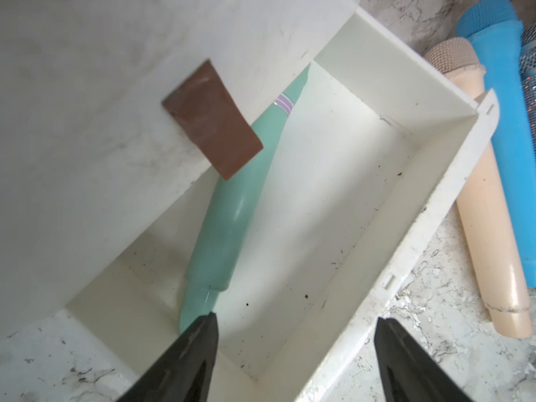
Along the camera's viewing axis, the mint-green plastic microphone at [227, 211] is 162 mm out.
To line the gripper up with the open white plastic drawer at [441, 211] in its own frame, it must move 18 mm up.
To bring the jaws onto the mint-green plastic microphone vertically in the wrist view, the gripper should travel 4 mm up.
